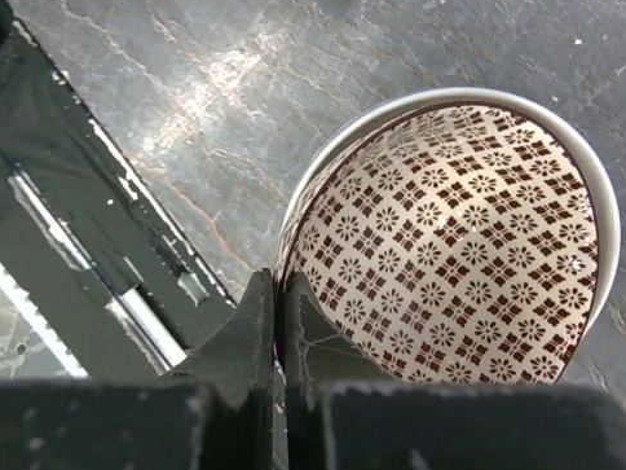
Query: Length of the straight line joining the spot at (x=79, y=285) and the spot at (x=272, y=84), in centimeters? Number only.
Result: 17.1
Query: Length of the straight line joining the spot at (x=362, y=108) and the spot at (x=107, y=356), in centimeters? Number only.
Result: 21.8
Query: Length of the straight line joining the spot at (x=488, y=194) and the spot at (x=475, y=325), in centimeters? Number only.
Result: 4.8
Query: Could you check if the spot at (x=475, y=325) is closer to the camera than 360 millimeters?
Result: yes
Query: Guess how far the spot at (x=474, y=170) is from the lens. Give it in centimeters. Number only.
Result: 18.1
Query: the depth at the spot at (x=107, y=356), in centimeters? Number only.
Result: 31.4
